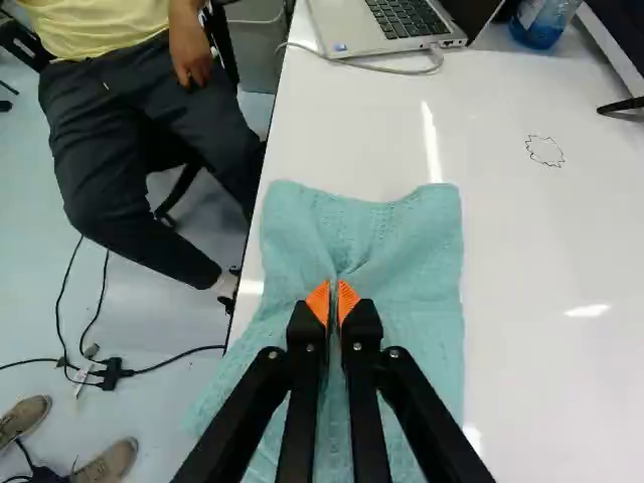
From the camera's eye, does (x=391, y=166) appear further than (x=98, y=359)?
No

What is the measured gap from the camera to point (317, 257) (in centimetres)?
18.9

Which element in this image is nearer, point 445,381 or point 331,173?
point 445,381

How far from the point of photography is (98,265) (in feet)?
3.40

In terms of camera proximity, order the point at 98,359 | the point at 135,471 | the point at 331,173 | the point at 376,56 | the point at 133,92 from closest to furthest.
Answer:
the point at 331,173 < the point at 376,56 < the point at 133,92 < the point at 135,471 < the point at 98,359

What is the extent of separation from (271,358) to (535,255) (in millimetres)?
262

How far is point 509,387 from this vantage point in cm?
18.7

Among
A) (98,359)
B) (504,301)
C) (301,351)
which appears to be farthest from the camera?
(98,359)

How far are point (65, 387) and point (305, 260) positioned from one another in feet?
4.20

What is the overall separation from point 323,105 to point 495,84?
251 mm

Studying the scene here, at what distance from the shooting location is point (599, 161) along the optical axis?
28.4cm

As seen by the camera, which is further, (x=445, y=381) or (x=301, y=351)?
(x=445, y=381)

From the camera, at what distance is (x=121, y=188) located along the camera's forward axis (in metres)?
0.56

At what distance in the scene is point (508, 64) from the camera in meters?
0.35

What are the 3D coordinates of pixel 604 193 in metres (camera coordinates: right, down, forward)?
(0.313, -0.067, 0.264)

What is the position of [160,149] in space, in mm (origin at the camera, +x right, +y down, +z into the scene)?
(-494, -297, 686)

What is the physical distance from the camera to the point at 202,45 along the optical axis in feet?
1.69

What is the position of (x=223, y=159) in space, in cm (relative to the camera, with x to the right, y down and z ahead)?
(-25.6, -22.0, 57.0)

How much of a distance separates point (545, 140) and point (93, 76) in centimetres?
92.6

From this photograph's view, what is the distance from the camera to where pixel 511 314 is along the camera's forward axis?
8.26 inches

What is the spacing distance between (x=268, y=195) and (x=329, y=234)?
69 mm

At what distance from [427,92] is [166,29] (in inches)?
26.70

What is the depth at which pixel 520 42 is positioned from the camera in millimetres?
378
